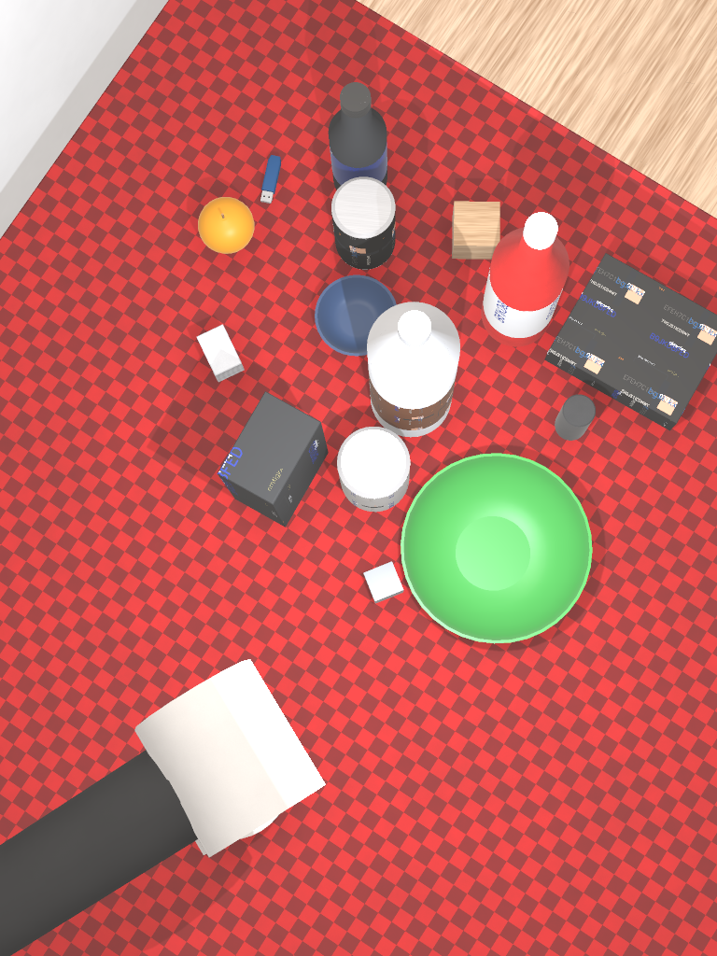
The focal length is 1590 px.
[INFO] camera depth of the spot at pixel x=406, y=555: 1.65 m
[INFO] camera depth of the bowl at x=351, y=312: 1.74 m
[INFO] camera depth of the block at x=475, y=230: 1.70 m
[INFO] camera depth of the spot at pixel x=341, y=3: 1.79 m
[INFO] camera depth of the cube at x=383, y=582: 1.66 m
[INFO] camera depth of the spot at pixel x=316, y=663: 1.68 m
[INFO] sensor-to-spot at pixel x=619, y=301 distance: 1.69 m
